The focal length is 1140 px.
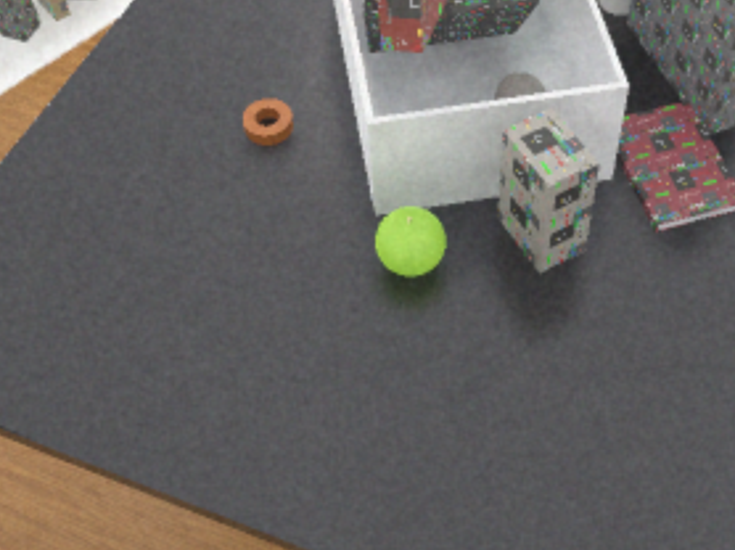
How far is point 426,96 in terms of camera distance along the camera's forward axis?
1.494 metres

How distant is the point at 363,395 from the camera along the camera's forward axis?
126.2 centimetres

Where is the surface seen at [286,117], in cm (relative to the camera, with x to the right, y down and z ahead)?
(-10.3, -20.3, 146.5)

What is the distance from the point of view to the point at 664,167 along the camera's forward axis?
1392 mm

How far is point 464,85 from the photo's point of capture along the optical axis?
59.10 inches

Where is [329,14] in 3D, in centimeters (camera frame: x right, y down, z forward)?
(-5.4, -36.7, 159.3)

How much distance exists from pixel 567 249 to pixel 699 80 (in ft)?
0.976

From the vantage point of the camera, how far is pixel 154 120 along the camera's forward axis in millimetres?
1500

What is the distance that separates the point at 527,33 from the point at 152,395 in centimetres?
70.4

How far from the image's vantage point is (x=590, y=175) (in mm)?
1221

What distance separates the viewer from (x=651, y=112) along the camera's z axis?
4.734 ft

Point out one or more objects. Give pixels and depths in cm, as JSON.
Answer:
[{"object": "book", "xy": [675, 167], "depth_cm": 139.1}]

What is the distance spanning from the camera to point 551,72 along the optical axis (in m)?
1.506
